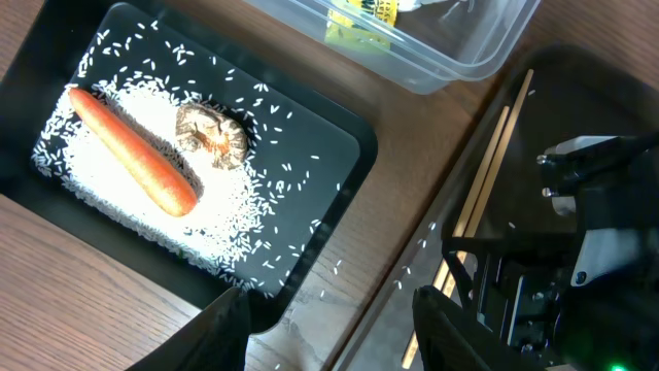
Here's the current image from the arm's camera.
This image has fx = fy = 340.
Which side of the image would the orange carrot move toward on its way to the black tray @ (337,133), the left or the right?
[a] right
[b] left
[a]
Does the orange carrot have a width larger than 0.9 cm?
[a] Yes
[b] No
[a]
